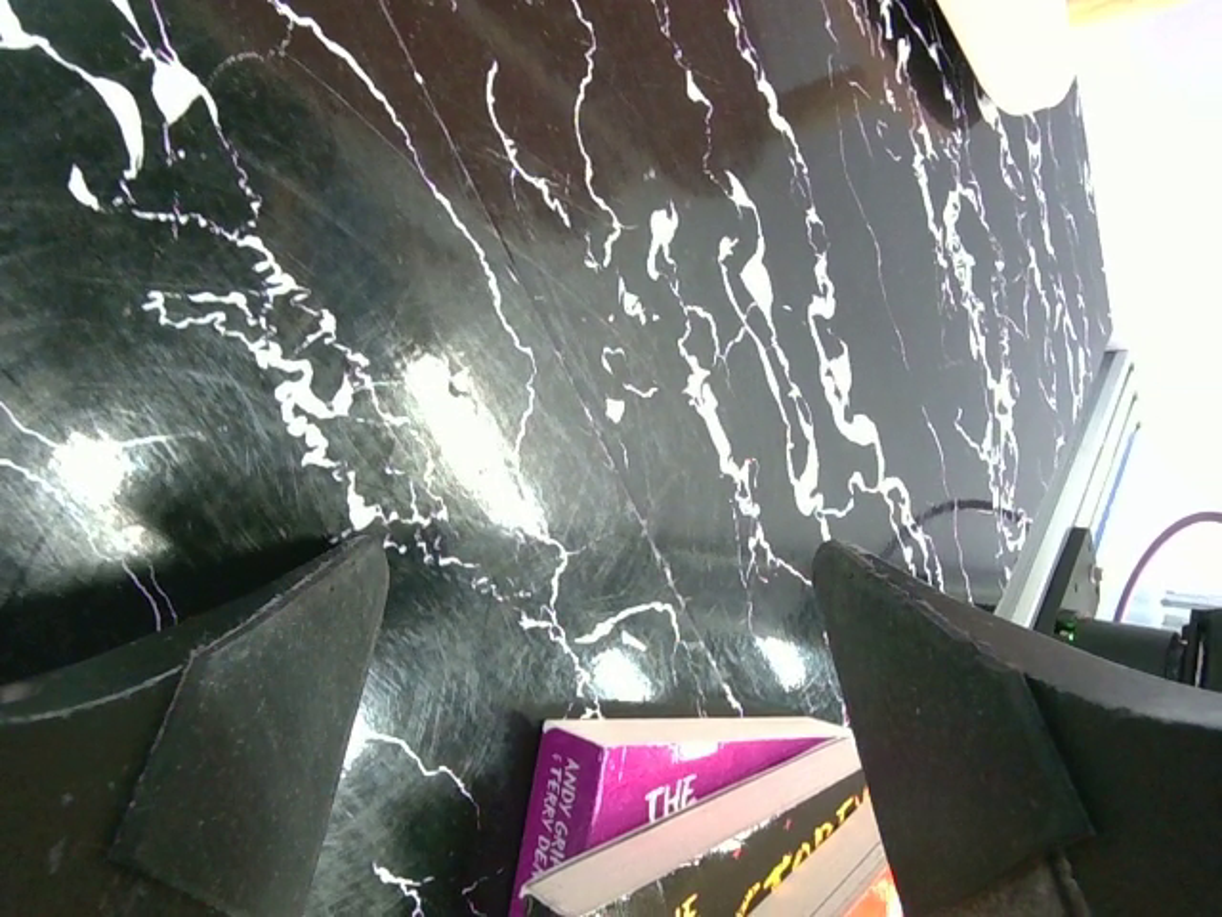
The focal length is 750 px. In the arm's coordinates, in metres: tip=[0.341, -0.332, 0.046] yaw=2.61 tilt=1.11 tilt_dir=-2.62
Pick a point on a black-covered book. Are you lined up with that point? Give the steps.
Black-covered book: pixel (711, 860)
Where the gripper would land if it went straight down: (495, 549)
Gap right in the picture: about 0.031 m
Gap up in the picture: about -0.069 m
Picture right, in the arm's axes = (cos(yaw), sin(yaw)) = (cos(2.61), sin(2.61)) = (-0.862, 0.507)
Picture up, in the arm's axes = (-sin(yaw), cos(yaw)) = (-0.507, -0.862)
Move = gap right * picture right + gap up * picture up = 0.031 * (-0.862, 0.507) + (-0.069) * (-0.507, -0.862) = (0.008, 0.075) m
Goal = tip + move = (0.341, -0.332) + (0.008, 0.075) = (0.349, -0.257) m
Distance to move = sqrt(0.008^2 + 0.075^2) = 0.075 m
Lined up (within 0.02 m)? 0.075 >= 0.02, so no
